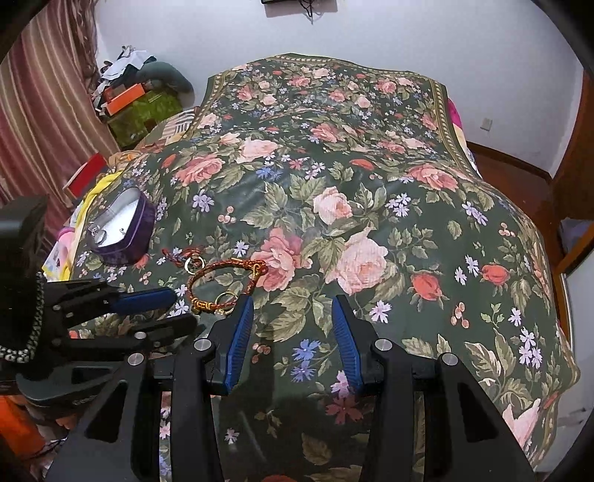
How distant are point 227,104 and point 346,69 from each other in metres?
0.36

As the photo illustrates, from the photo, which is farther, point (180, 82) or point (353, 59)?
point (180, 82)

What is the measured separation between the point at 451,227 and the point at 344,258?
82 millimetres

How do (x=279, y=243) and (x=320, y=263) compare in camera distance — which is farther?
(x=279, y=243)

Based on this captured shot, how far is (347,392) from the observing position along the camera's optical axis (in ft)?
0.28

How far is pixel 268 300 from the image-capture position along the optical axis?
16.1 centimetres

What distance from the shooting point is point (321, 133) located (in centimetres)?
33.6

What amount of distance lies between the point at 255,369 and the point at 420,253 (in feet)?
0.40

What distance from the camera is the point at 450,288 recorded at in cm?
10.3

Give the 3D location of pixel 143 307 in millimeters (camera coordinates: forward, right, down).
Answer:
(150, -116, 49)

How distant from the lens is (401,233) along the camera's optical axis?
14.1 centimetres

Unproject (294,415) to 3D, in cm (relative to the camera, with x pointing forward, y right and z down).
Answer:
(8.8, 0.2, 8.2)

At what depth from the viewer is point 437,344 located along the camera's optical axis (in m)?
0.09

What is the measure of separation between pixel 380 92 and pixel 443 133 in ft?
0.66

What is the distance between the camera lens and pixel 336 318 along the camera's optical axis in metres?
0.10

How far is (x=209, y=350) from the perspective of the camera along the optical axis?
7.0 cm

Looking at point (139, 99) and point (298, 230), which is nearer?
point (298, 230)

